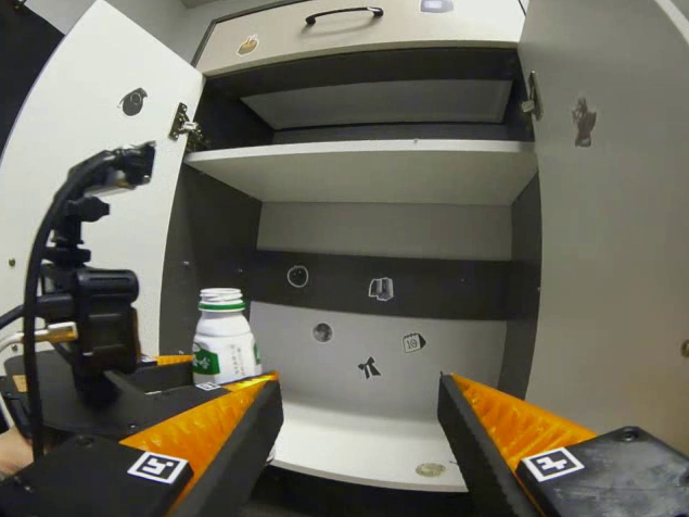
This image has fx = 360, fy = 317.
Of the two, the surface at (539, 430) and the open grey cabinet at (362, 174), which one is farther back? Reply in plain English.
Between the surface at (539, 430) and the open grey cabinet at (362, 174), the more distant from the lens is the open grey cabinet at (362, 174).
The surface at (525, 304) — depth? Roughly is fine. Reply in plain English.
The depth of the surface at (525, 304) is 41 centimeters.
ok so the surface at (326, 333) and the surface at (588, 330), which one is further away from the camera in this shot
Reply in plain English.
Between the surface at (326, 333) and the surface at (588, 330), the more distant from the lens is the surface at (326, 333).
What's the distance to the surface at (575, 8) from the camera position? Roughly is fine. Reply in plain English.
The z-distance from the camera to the surface at (575, 8) is 14 centimeters.
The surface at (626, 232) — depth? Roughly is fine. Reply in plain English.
The surface at (626, 232) has a depth from the camera of 14 centimeters.
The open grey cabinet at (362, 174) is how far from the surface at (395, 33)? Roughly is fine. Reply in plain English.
The estimated distance from the open grey cabinet at (362, 174) to the surface at (395, 33) is 23 centimeters.
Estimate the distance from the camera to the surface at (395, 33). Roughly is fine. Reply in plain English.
The distance between the camera and the surface at (395, 33) comes out to 35 centimeters.
